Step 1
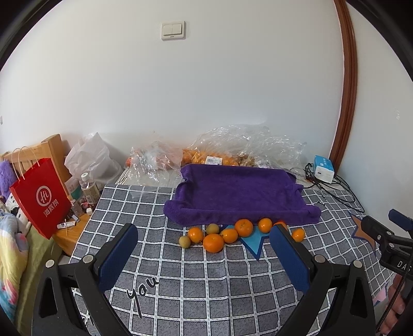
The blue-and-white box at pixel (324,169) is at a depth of 19.8 inches.
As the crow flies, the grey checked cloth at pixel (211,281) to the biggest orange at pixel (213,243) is 2.9 inches.
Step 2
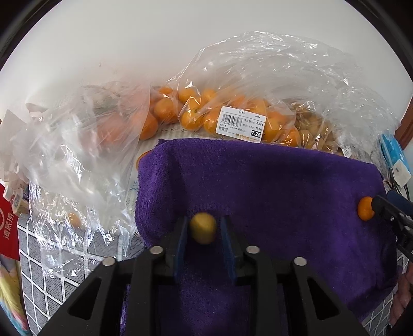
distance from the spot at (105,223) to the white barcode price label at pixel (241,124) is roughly 6.7 inches
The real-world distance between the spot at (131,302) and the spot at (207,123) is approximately 6.9 inches.
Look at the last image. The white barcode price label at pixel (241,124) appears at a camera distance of 6.5 inches.
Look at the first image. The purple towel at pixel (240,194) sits 17.4 inches from the camera.
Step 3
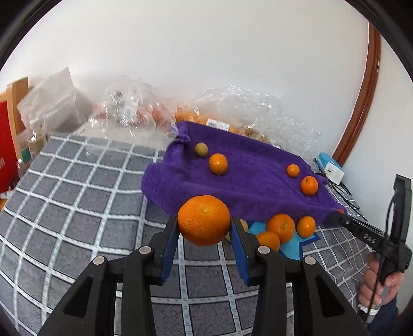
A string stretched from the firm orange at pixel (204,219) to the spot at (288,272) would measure 2.5 inches.
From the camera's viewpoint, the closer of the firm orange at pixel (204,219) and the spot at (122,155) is the firm orange at pixel (204,219).
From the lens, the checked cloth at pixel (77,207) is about 5.3 inches away.
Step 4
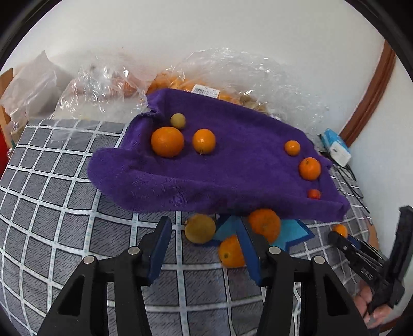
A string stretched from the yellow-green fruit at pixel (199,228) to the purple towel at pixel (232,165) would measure 4.3 inches.
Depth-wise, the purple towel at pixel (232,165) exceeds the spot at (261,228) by 2.9 inches.
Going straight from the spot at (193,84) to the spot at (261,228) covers 12.3 inches.
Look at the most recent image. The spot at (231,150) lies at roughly 9.2 inches from the camera.
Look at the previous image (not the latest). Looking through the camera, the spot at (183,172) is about 6.8 inches away.
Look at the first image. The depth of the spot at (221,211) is 13.3 inches.
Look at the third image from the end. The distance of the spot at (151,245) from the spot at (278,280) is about 3.1 inches.
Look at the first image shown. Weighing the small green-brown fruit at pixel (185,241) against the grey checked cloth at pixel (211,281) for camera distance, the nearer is the grey checked cloth.
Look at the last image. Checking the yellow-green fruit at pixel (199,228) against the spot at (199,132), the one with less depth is the yellow-green fruit at pixel (199,228).
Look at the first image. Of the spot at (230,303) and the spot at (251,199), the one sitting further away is the spot at (251,199).
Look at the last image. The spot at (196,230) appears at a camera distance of 5.1 inches.
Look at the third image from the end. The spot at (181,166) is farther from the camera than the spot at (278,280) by 2.9 inches.
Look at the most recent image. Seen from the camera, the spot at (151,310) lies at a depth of 3.5 inches.
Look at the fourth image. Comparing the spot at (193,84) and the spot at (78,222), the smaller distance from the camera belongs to the spot at (78,222).
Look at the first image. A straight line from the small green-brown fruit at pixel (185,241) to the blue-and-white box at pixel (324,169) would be 22.9 inches long.
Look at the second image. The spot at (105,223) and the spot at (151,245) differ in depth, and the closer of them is the spot at (151,245).
